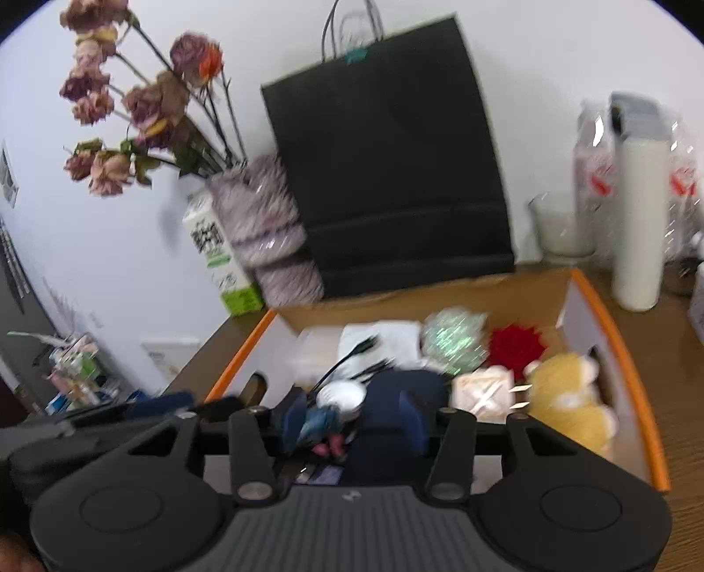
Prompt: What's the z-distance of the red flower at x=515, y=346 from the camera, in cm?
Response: 25.7 centimeters

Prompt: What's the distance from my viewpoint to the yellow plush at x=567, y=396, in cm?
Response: 17.3 centimeters

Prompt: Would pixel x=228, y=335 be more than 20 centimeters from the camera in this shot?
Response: Yes

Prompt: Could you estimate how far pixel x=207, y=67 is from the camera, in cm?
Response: 20.8 centimeters

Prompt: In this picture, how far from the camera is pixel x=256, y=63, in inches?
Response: 14.5 inches

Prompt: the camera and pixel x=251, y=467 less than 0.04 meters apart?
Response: No

